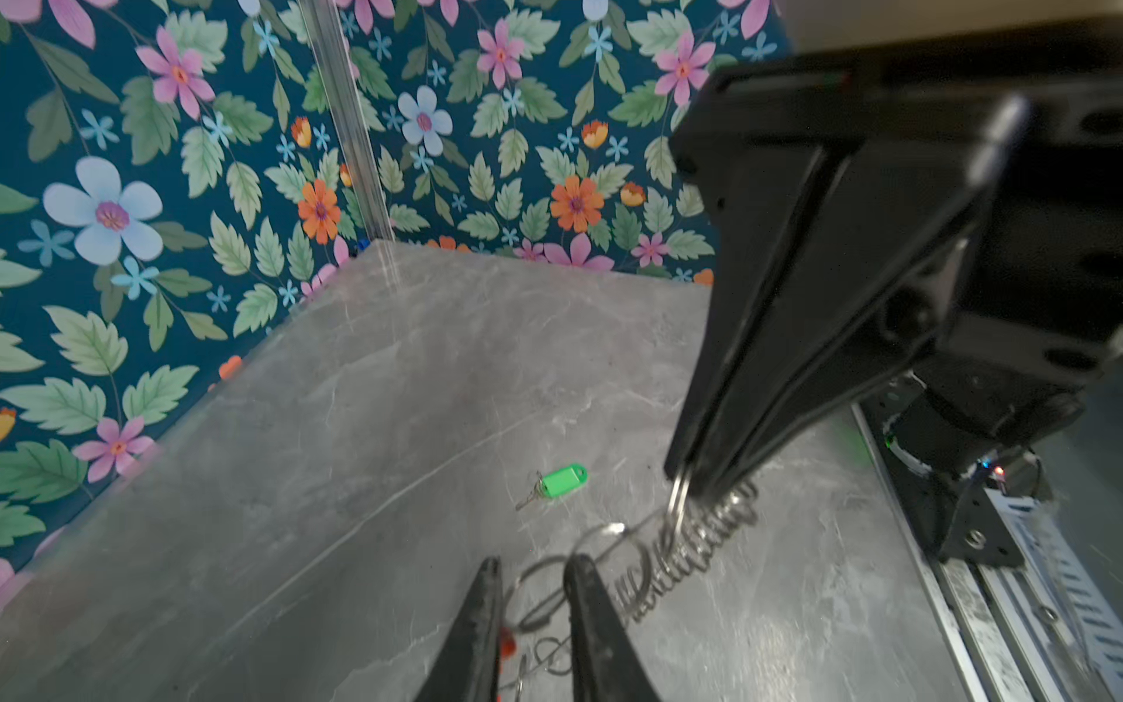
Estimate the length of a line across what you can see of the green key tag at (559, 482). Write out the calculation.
Physical size ≈ 4.8 cm
Opposite edges: (541, 492), (585, 470)
Size in the image = sqrt((585 - 541)^2 + (492 - 470)^2) = 49 px
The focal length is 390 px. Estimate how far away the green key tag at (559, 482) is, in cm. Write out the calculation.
Distance = focal length * physical size / size in the image = 390 * 4.8 / 49 = 38.2 cm
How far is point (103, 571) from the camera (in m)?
0.32
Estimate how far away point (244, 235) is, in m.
0.50
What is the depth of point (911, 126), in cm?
7.5
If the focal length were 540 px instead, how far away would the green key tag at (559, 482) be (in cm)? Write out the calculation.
Distance = focal length * physical size / size in the image = 540 * 4.8 / 49 = 52.9 cm
